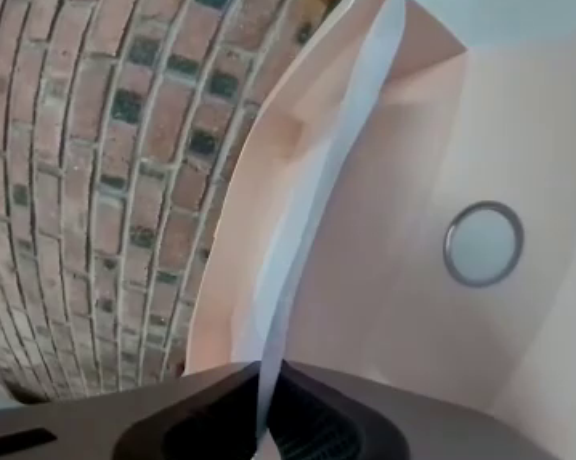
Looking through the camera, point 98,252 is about 38 centimetres away.
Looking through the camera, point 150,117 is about 31 centimetres away.
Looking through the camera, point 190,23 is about 27 centimetres away.
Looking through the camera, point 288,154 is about 30 centimetres away.
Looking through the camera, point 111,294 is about 42 centimetres away.
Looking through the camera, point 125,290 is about 43 centimetres away.
